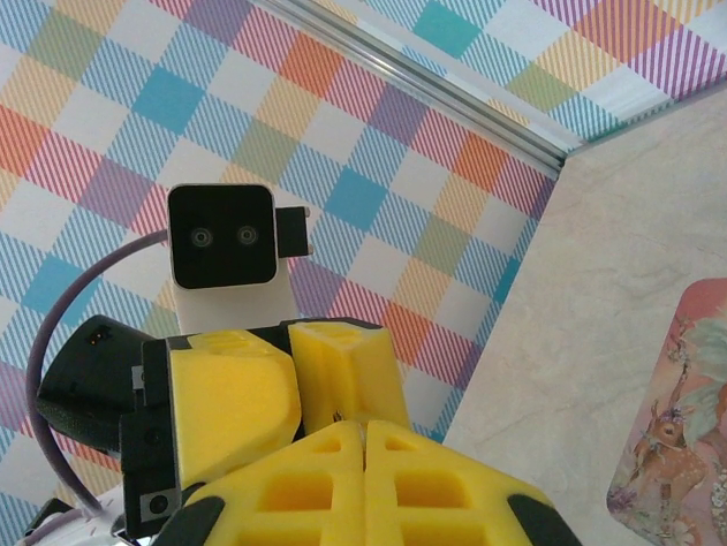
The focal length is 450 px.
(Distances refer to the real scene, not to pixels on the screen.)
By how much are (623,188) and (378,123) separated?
0.413m

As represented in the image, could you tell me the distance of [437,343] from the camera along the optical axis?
2.682 ft

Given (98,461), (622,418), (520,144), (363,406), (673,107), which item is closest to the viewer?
(363,406)

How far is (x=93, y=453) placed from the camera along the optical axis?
0.675 metres

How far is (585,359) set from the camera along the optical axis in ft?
1.704

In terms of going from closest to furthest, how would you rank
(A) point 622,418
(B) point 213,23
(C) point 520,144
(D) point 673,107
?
1. (A) point 622,418
2. (D) point 673,107
3. (B) point 213,23
4. (C) point 520,144

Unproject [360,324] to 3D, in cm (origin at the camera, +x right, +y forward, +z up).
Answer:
(-0.1, 15.4, -1.7)

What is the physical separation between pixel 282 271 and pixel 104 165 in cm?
67.1

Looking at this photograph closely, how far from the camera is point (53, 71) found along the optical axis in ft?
2.328

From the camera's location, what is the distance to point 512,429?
0.582 meters

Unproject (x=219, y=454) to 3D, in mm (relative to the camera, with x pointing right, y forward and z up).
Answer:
(-32, 100, -41)

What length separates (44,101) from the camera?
2.315 ft

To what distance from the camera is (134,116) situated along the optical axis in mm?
730

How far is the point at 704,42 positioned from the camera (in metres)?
0.522

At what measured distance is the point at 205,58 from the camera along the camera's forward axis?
75.7cm

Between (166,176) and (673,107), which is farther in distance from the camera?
(166,176)

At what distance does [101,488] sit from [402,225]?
0.641 meters

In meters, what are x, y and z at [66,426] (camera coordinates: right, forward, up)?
(-0.157, 0.234, -0.081)

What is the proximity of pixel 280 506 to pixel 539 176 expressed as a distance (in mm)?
905

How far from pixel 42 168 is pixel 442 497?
2.756ft

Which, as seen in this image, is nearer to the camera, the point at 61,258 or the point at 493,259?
the point at 61,258

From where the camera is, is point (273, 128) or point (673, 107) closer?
point (673, 107)
